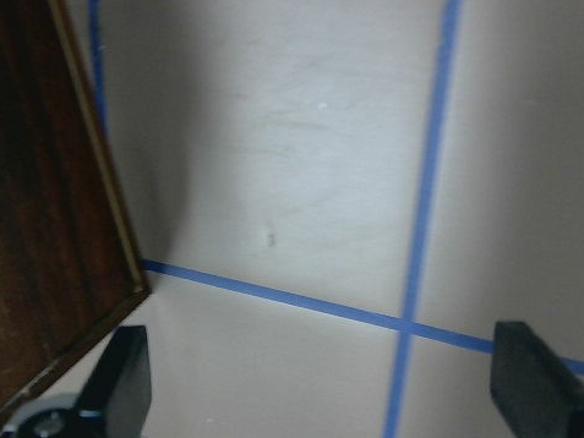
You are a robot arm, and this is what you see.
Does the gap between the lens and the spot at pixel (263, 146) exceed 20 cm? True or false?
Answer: true
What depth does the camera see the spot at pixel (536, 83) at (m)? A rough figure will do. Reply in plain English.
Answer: The range from the camera to the spot at pixel (536, 83) is 0.32 m.
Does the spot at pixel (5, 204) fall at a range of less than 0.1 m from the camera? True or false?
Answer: false
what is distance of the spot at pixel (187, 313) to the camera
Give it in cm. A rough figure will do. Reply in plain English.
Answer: The spot at pixel (187, 313) has a depth from the camera of 46 cm.
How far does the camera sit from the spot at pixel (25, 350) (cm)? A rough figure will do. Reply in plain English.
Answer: The camera is separated from the spot at pixel (25, 350) by 35 cm.
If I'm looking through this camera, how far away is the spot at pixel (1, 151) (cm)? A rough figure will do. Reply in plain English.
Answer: The spot at pixel (1, 151) is at a depth of 33 cm.
